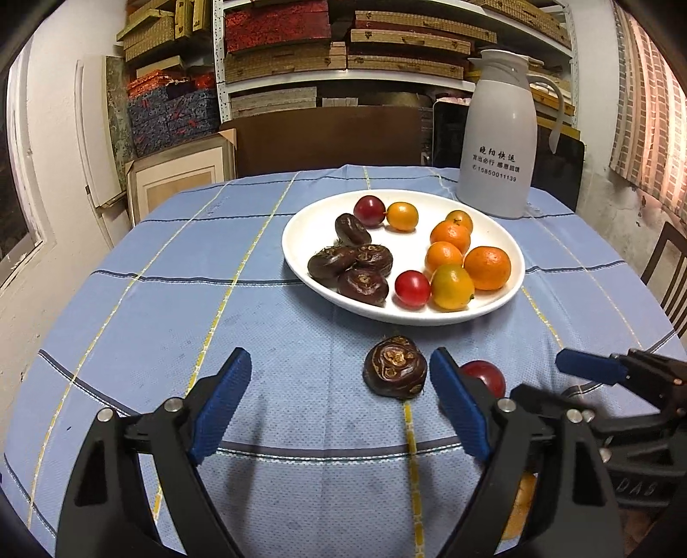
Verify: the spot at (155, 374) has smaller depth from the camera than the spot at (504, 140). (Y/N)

Y

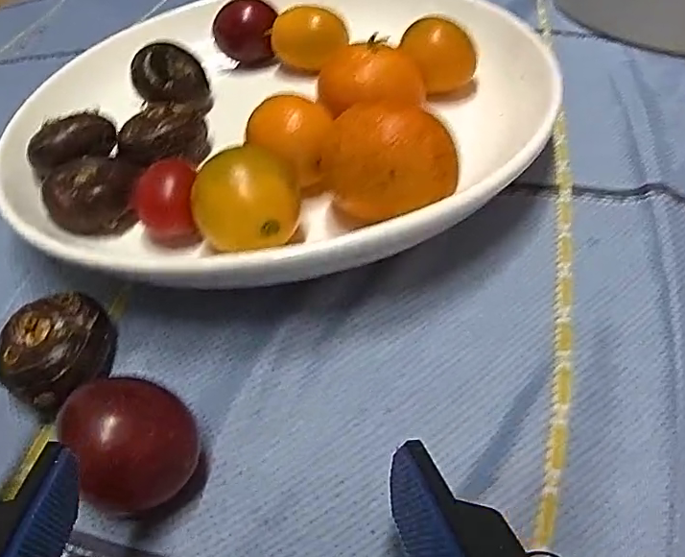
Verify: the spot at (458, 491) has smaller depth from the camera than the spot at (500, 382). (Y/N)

Y

